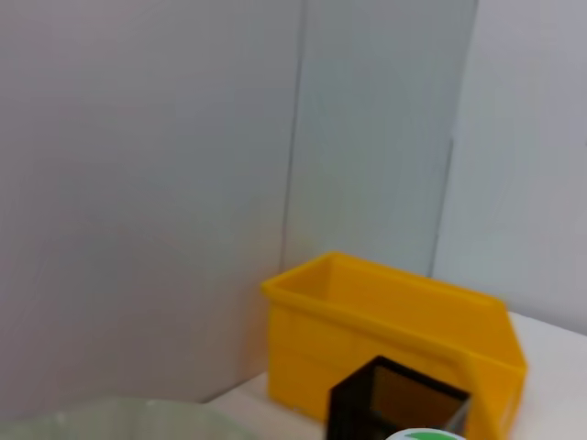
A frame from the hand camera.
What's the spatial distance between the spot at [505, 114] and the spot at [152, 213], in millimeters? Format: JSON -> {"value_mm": 598}
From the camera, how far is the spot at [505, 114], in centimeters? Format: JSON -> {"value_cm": 82.0}
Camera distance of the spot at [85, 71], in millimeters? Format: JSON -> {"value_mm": 353}
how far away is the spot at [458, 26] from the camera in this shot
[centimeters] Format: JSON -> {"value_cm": 78.1}
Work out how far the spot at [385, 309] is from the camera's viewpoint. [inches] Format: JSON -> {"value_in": 23.1}
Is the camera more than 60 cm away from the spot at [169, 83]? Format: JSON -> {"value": false}
